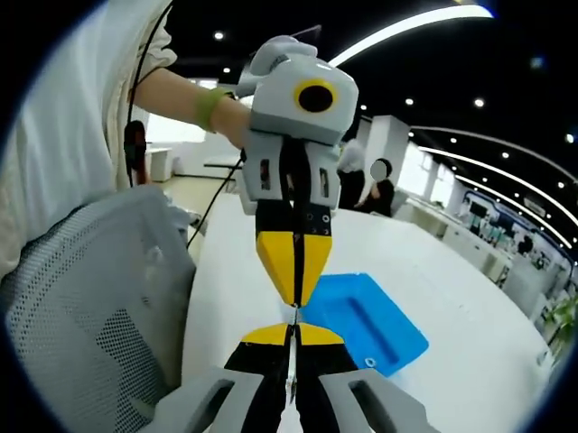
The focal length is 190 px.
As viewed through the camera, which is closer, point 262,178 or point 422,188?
point 262,178

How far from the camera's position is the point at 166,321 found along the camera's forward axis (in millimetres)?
189

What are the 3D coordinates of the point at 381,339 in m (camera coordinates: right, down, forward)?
(0.132, 0.158, 0.226)

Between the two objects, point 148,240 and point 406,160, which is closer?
point 148,240

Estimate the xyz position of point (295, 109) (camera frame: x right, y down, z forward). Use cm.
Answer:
(0.3, -8.5, 11.3)

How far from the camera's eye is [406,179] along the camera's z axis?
14.543 feet

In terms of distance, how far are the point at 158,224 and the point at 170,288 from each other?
0.095 metres

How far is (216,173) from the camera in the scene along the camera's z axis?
386.5cm

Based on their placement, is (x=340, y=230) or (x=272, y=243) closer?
(x=272, y=243)

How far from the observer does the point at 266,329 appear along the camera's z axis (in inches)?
3.65

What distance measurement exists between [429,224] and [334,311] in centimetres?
373.0

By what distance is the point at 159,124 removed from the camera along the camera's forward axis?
302.5cm

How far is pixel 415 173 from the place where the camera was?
4420 millimetres

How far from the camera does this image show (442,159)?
13.967 feet

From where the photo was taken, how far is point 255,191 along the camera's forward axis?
12.4 centimetres

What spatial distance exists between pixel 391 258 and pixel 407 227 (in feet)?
1.915

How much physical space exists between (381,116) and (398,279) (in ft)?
14.805

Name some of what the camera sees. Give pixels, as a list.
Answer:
- tweezers (290, 373)
